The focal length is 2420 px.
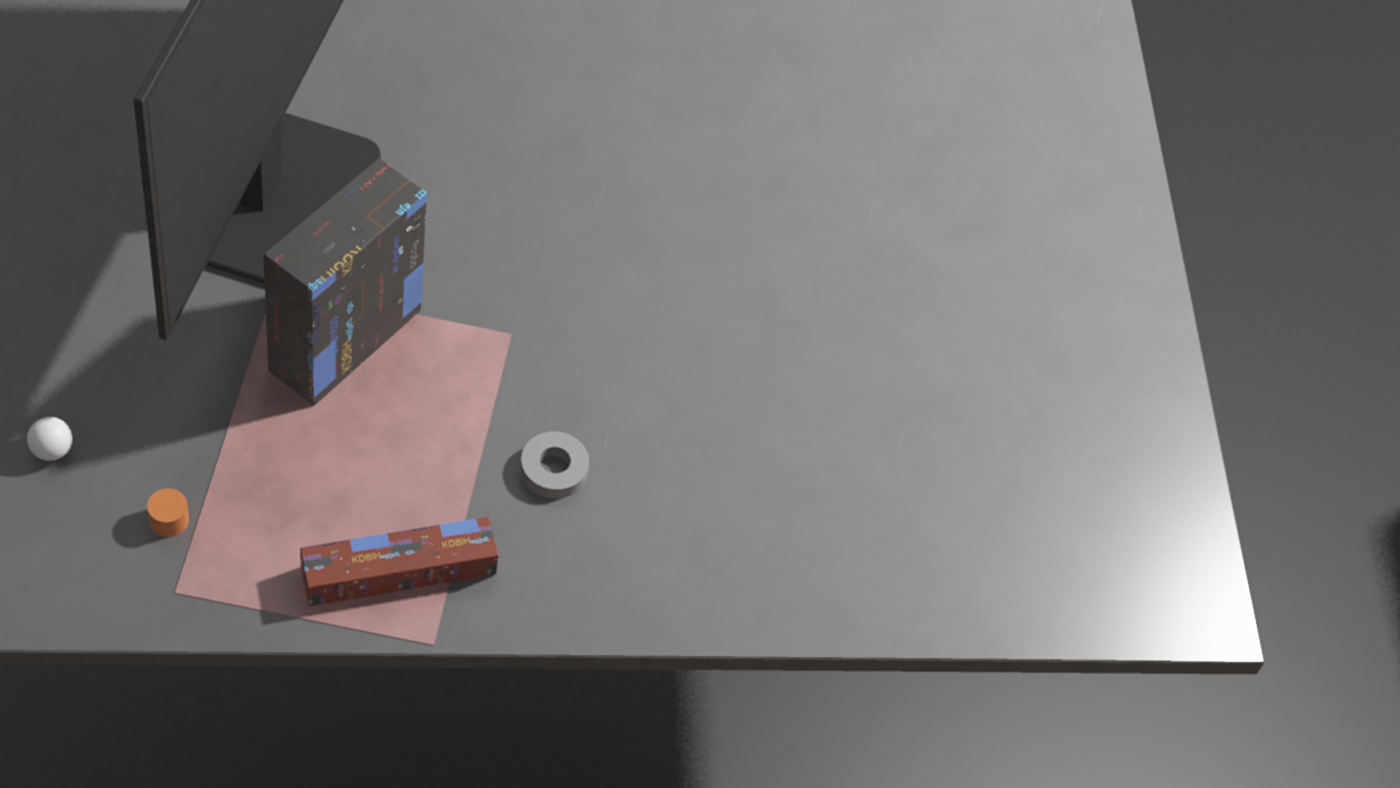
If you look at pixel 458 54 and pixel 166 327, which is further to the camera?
pixel 458 54

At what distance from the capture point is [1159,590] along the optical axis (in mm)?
2486

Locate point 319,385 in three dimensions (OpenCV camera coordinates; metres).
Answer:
(-0.387, -0.009, 2.457)

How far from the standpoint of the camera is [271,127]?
2.48 metres

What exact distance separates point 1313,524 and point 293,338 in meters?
1.87

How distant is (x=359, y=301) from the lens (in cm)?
241.4

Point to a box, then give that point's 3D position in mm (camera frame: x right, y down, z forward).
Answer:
[398,561], at (-293, 163, 2348)

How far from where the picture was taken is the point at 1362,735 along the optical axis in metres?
3.49

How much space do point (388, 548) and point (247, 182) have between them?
0.41 m

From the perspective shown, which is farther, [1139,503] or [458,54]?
[458,54]

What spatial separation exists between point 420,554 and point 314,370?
0.22 meters

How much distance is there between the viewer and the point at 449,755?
3298mm

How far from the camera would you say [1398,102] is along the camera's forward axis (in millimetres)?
4187

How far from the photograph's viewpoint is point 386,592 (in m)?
2.37

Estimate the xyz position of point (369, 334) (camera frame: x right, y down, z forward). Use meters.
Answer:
(-0.339, -0.061, 2.484)

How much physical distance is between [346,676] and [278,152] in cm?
100.3

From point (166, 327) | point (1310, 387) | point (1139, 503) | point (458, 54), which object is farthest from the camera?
point (1310, 387)

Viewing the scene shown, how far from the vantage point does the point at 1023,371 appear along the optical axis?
8.583ft
